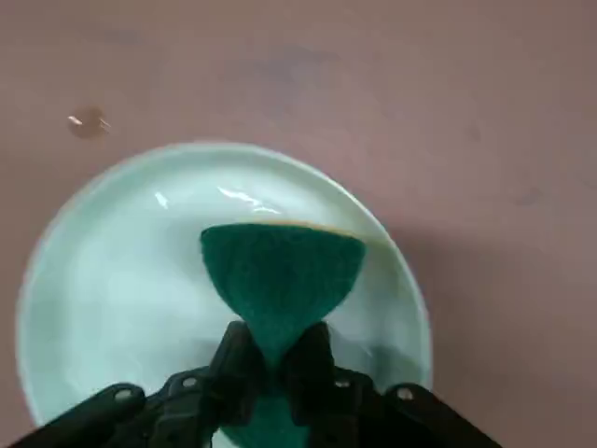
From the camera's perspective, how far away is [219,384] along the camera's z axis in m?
0.105

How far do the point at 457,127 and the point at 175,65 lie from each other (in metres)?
0.133

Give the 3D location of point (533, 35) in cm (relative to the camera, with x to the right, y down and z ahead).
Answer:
(10.0, -8.4, 15.5)

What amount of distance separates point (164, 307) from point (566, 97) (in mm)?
206

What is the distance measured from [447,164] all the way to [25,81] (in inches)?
8.13

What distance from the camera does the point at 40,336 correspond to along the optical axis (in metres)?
0.171

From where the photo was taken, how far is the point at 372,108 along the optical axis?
6.42 inches

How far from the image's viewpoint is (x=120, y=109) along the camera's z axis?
0.568 feet

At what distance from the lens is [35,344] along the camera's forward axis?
0.170 metres

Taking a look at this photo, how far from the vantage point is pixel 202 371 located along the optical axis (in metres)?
0.110

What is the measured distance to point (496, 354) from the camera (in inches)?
6.54

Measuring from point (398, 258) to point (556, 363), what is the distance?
0.092 m

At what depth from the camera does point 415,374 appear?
156 millimetres

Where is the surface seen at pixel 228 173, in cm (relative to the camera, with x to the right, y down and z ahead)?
(-3.3, -2.5, 16.5)

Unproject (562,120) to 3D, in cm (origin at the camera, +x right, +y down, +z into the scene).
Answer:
(11.4, -4.7, 15.6)

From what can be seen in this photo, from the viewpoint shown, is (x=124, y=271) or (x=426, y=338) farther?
(x=124, y=271)

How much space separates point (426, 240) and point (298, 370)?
8.8cm

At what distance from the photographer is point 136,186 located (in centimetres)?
16.7

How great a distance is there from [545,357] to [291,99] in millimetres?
166
